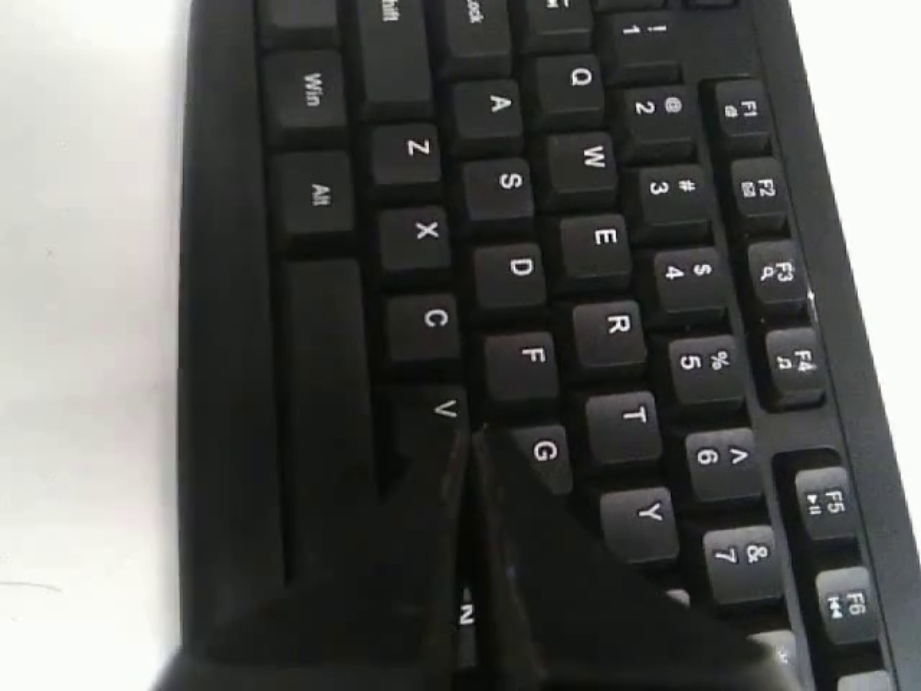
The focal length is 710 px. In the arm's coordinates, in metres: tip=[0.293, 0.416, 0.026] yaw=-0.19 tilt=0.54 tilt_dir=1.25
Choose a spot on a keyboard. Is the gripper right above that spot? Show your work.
Keyboard: at (541, 219)
Going straight down, the gripper lands at: (457, 506)
Offset right in the image ≈ 0.018 m
Offset up in the image ≈ 0.059 m
Image right, in the arm's axes = (cos(yaw), sin(yaw)) = (cos(-0.19), sin(-0.19)) = (0.982, -0.189)
Image up, in the arm's axes = (-sin(yaw), cos(yaw)) = (0.189, 0.982)
Move = offset right * image right + offset up * image up = 0.018 * (0.982, -0.189) + 0.059 * (0.189, 0.982) = (0.029, 0.055) m
Target = tip + move = (0.293, 0.416) + (0.029, 0.055) = (0.322, 0.471) m
Length of the move = sqrt(0.029^2 + 0.055^2) = 0.062 m
Lined up (within 0.02 m)? 0.062 >= 0.02, so no
